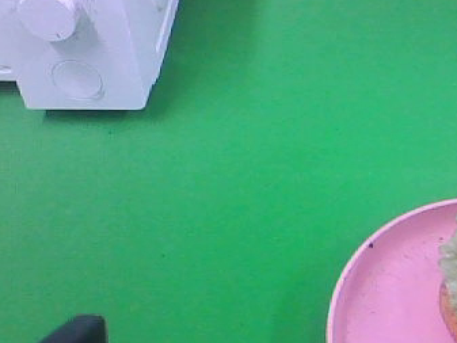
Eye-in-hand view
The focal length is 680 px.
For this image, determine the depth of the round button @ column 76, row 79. 496 mm
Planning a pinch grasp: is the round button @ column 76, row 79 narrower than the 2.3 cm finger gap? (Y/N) N
